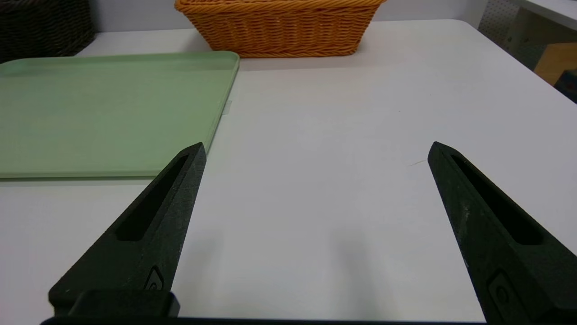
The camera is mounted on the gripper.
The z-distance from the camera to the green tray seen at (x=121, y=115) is 13.7 inches.
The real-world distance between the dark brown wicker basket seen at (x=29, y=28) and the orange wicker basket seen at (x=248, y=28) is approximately 12.7 inches.
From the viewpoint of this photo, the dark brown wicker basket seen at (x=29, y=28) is 16.8 inches away.
